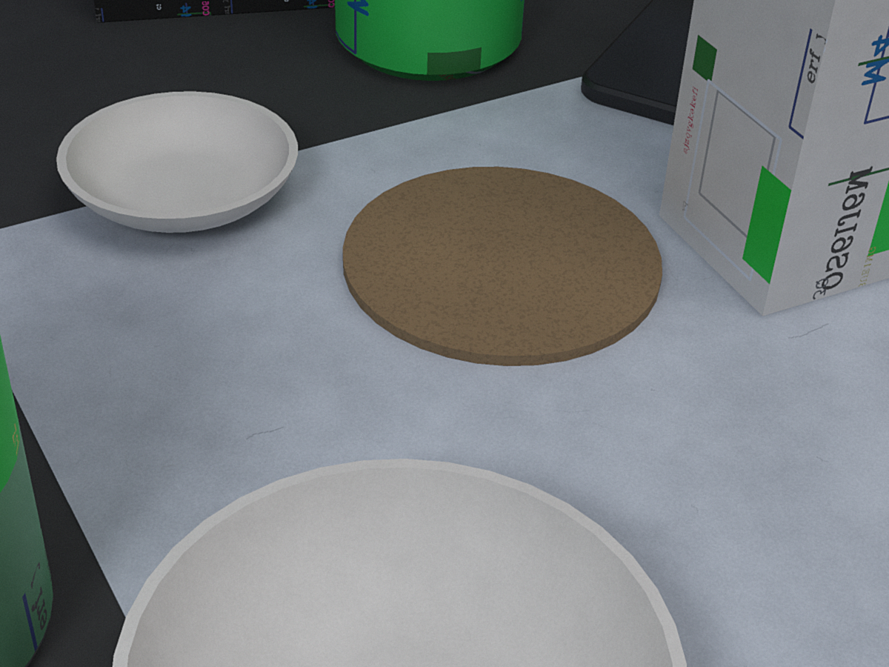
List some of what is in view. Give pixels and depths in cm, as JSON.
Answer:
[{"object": "coaster", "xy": [501, 266], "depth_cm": 45.1}]

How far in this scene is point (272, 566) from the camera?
33.3 centimetres

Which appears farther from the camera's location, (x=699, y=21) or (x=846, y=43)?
(x=699, y=21)

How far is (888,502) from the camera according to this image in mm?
382

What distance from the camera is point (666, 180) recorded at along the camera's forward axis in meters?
0.473

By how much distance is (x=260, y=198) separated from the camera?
45.3cm

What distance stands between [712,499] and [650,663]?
0.084m

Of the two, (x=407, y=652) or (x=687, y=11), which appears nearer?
(x=407, y=652)

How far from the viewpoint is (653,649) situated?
0.306m

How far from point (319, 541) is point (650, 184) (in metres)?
0.217

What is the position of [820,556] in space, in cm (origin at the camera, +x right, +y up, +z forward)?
(9.8, -5.8, 36.5)

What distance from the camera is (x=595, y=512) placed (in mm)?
374

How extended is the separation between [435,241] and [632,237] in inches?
2.58

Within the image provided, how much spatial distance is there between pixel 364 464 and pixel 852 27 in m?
0.179

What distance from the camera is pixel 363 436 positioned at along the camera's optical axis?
0.394 metres

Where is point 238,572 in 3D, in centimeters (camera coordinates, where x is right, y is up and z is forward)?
(-4.8, -5.6, 32.8)

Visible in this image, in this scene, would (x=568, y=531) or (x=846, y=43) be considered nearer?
(x=568, y=531)

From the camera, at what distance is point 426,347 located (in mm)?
423
